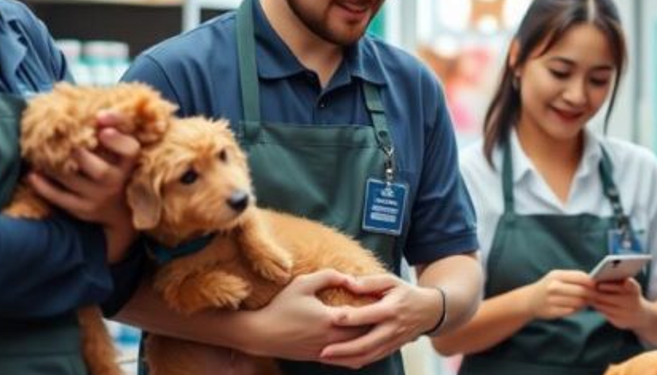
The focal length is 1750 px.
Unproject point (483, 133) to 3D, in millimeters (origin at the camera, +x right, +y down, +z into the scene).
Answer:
(310, -108, 3487)

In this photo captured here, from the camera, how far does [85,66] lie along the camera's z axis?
5059 millimetres

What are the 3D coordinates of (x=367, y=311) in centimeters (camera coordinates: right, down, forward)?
(5, 16, 223)

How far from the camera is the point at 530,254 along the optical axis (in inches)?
131

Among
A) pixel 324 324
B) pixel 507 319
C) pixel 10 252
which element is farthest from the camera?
pixel 507 319

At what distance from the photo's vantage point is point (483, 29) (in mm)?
7677

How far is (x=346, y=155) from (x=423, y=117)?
185 mm

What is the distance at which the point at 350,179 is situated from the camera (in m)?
2.43

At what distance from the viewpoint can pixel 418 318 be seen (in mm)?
2318

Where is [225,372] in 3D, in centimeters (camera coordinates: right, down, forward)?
(-13, 24, 232)

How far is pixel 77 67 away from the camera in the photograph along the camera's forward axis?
16.3 feet

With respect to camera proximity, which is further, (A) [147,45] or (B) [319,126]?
(A) [147,45]

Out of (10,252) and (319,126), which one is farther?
(319,126)

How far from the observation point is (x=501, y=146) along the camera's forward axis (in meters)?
3.44

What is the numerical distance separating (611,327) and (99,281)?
5.10 feet

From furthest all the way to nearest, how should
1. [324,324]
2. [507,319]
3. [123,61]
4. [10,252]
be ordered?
1. [123,61]
2. [507,319]
3. [324,324]
4. [10,252]

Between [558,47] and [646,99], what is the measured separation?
437 centimetres

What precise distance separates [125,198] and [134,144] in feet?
0.24

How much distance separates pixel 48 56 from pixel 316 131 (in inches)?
14.9

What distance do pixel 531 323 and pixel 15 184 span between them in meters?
1.50

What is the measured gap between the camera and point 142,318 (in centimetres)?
224

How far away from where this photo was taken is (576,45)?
3315 millimetres

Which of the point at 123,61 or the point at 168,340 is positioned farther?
the point at 123,61
